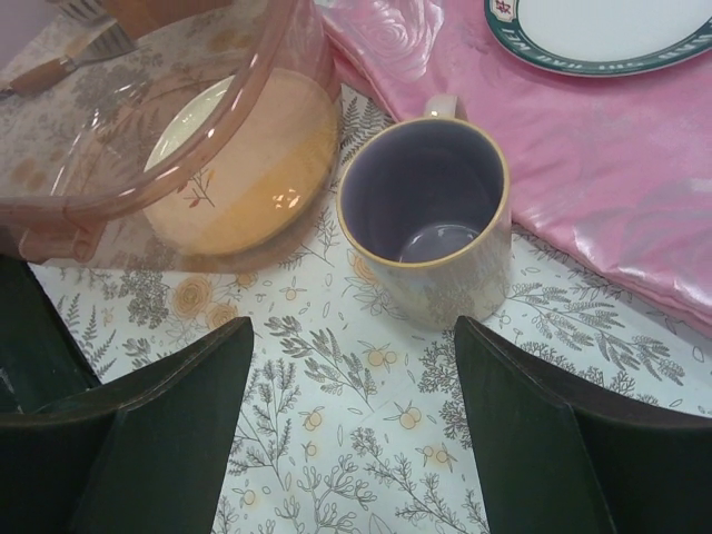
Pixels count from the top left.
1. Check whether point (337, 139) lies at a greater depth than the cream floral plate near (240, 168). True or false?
True
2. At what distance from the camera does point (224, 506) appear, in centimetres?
About 30.2 centimetres from the camera.
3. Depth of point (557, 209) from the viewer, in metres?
The camera is 0.288 metres from point (557, 209).
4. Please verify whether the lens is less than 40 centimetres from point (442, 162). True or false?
True
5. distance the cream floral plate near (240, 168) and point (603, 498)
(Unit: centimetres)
It's about 28.6 centimetres.
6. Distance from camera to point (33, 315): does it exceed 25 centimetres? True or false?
True
